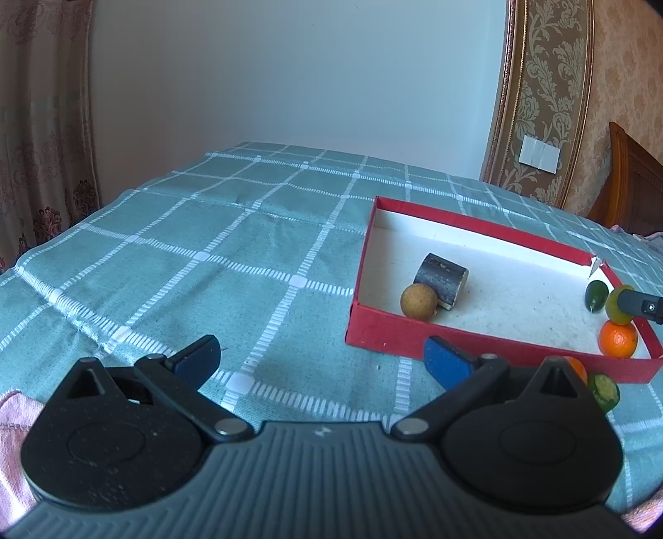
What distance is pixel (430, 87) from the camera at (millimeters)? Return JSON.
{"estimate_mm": 710}
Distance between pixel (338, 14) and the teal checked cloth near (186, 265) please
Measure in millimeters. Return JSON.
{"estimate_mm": 774}
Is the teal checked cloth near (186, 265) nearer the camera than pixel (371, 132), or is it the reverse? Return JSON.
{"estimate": "teal checked cloth near (186, 265)"}
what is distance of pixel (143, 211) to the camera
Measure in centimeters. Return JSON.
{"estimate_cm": 32.1}
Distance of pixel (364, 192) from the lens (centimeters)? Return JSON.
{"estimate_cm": 43.8}
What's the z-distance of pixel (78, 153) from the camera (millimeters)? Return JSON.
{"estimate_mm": 704}
